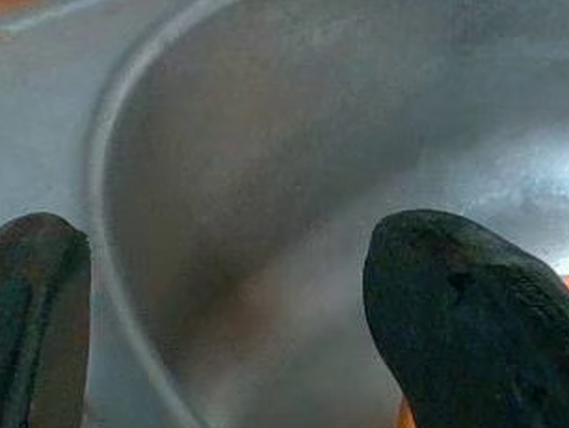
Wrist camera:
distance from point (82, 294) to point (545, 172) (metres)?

0.363 metres.

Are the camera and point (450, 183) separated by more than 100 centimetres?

No.

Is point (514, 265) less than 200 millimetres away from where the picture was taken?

Yes.

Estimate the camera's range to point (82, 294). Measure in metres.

0.093 metres.

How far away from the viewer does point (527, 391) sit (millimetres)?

75 millimetres.

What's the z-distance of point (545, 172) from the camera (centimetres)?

41.7 centimetres.

